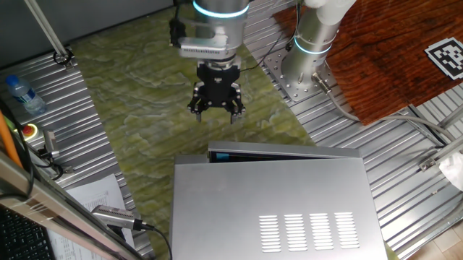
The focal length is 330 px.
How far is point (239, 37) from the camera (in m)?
0.63
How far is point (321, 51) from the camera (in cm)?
107.8
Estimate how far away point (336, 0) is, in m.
0.89
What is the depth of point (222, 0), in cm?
55.6
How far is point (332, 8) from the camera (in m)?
0.91
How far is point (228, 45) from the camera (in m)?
0.63
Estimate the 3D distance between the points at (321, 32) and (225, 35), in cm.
49.9
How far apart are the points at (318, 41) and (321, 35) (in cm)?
2.5
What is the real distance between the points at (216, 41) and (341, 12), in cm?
49.2
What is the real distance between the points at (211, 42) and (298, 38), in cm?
53.9
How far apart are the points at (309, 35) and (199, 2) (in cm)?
53.9
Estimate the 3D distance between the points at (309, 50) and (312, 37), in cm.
5.4
